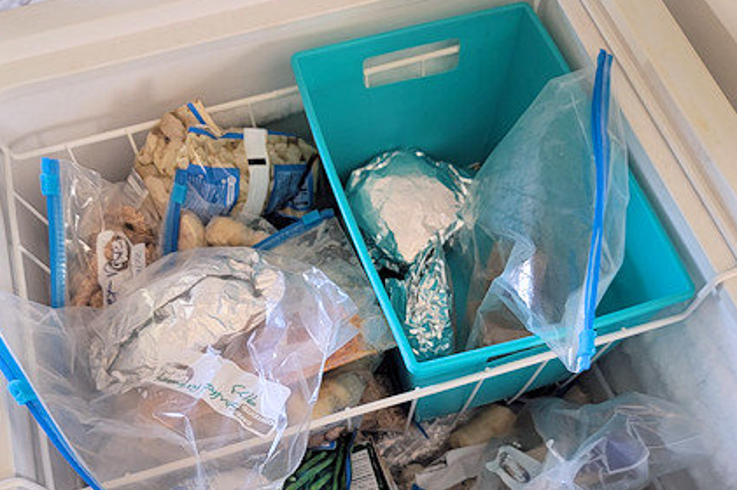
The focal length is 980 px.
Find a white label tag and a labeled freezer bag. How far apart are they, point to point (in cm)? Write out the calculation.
White label tag: pixel (226, 389), depth ≈ 69.7 cm
Labeled freezer bag: pixel (179, 392), depth ≈ 70.5 cm
Offset across the image ≈ 3.5 cm
Depth offset = 70.5 - 69.7 = 0.8 cm
Total distance = sqrt(offset across the image^2 + depth offset^2) = sqrt(3.5^2 + 0.8^2) = 3.6 cm
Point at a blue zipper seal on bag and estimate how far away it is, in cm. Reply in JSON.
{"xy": [599, 210], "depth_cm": 70.7}
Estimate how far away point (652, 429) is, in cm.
76.3
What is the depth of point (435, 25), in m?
0.793
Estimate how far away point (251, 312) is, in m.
0.721
